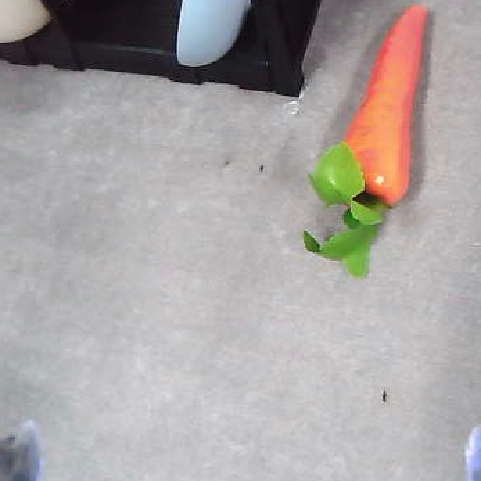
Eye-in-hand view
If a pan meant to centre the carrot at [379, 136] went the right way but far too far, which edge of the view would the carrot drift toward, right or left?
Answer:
Left.
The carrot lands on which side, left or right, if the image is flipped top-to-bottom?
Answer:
Right.
